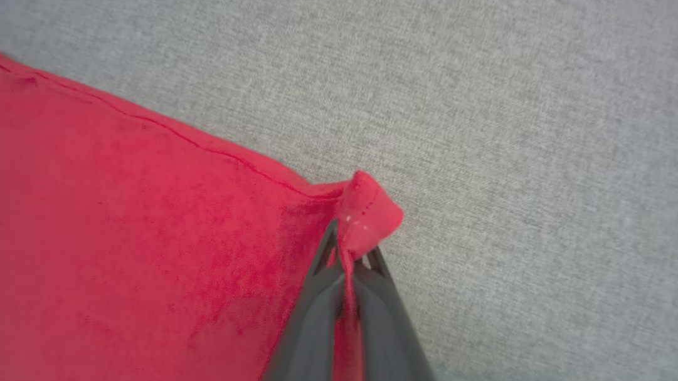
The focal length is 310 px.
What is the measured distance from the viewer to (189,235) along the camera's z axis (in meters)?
0.119

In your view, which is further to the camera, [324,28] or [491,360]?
[324,28]

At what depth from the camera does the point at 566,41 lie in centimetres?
13.6

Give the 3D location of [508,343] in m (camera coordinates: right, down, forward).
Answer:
(0.064, 0.058, 0.115)

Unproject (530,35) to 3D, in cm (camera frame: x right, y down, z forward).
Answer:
(8.4, -6.9, 13.6)

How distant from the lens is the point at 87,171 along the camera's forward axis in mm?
124

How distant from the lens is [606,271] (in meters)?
0.119

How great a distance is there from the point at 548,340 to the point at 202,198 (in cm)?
14.5

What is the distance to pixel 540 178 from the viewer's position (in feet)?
0.408

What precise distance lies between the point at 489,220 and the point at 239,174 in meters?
0.100

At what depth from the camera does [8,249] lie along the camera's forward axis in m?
0.120

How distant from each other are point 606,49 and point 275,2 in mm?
150

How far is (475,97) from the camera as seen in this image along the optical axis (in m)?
0.130

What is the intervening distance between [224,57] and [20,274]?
12.4cm

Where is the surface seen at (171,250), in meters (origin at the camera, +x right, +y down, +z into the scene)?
(-0.066, 0.023, 0.118)

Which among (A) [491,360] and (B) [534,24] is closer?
(A) [491,360]

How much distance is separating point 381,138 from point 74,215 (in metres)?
0.129

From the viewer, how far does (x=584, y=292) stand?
0.118 meters

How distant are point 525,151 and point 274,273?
112mm

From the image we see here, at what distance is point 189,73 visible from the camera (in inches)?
5.15
